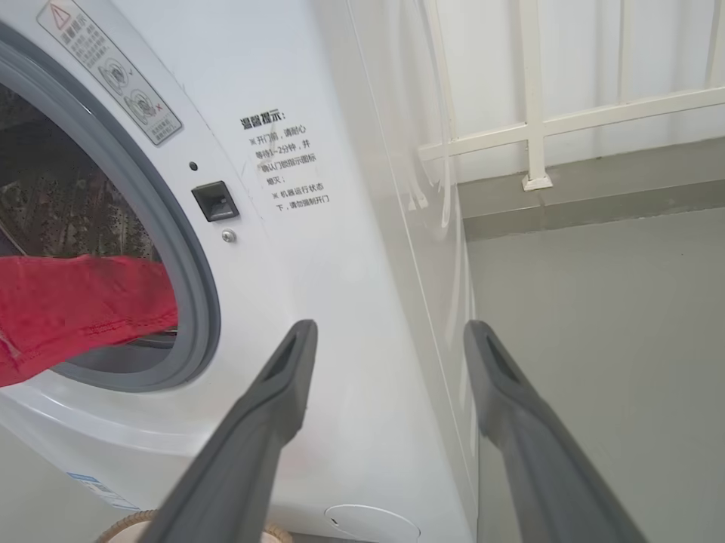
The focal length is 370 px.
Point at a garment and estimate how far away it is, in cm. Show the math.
Position in the image: (31, 317)
Opposite edges: (6, 256), (40, 372)
Apparent span = √((40 - 6)² + (372 - 256)²) = 121 px
Actual span ≈ 8.0 cm
Distance = focal length · actual span / apparent span = 370 · 8.0 / 121 = 24.5 cm
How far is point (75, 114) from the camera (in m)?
0.186
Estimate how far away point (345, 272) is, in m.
0.191
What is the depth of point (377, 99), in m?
0.180
